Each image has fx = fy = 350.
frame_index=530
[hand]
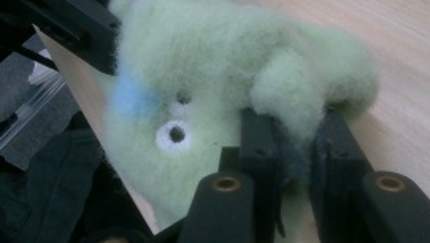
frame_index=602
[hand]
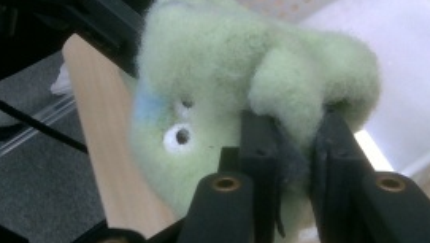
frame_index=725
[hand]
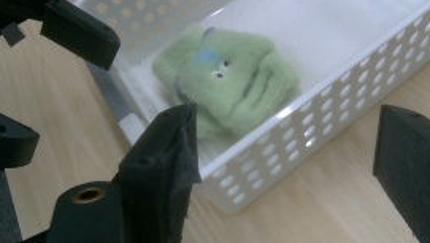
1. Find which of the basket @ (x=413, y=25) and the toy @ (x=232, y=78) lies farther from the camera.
That would be the toy.
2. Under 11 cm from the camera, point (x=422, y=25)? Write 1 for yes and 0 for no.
0
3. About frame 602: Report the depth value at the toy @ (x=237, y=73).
Approximately 8.5 cm.
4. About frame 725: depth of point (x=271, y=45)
That's 23.9 cm.
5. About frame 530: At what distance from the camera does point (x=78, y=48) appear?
13.8 cm from the camera.
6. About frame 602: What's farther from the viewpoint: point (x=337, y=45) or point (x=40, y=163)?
Probably point (x=40, y=163).
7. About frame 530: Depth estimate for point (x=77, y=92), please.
22.8 cm or so.
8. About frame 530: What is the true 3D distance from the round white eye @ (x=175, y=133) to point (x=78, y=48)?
Estimated: 6.7 cm.
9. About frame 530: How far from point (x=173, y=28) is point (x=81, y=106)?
Approximately 15.0 cm.
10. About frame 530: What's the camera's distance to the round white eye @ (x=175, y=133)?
It's 9.7 cm away.
